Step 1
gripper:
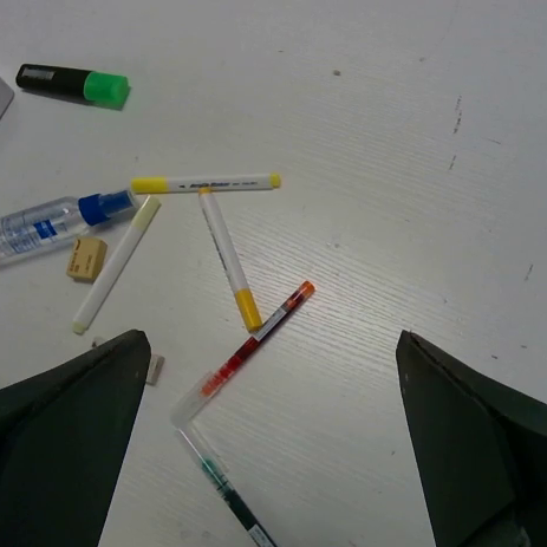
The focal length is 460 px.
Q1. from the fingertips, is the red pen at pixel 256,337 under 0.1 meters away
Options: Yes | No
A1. No

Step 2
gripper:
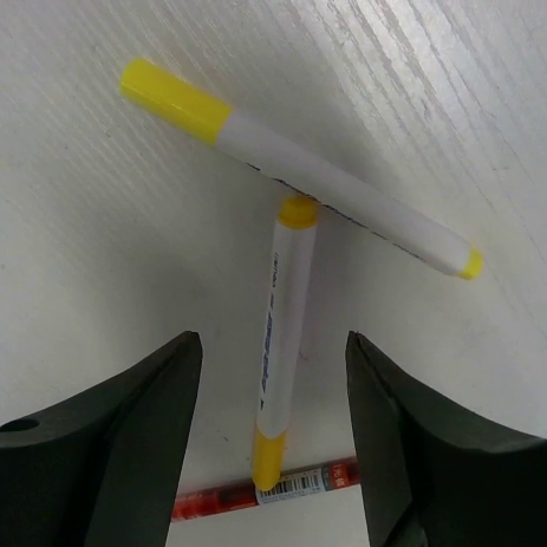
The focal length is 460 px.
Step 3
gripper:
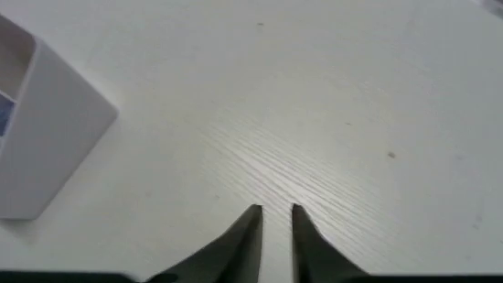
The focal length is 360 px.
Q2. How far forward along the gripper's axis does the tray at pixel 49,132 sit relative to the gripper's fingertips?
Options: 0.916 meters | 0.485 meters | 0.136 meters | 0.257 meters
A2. 0.136 meters

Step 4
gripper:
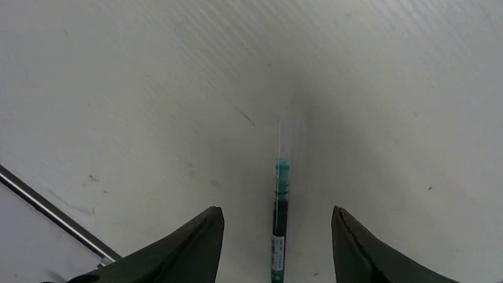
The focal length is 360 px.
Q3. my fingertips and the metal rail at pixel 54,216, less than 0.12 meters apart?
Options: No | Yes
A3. No

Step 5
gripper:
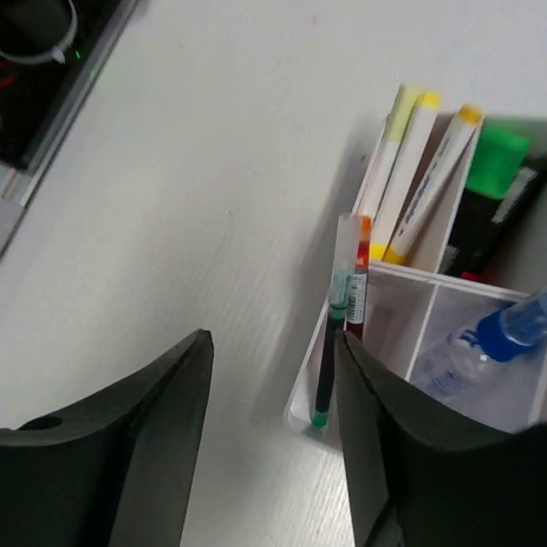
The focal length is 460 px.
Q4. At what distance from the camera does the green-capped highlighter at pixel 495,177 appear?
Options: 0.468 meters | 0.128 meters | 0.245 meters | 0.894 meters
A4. 0.245 meters

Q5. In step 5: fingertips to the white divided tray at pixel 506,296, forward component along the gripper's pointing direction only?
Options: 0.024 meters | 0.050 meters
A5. 0.050 meters

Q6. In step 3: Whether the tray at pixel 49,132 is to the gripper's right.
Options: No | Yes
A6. No

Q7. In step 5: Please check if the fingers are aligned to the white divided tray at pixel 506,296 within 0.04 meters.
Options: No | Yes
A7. No

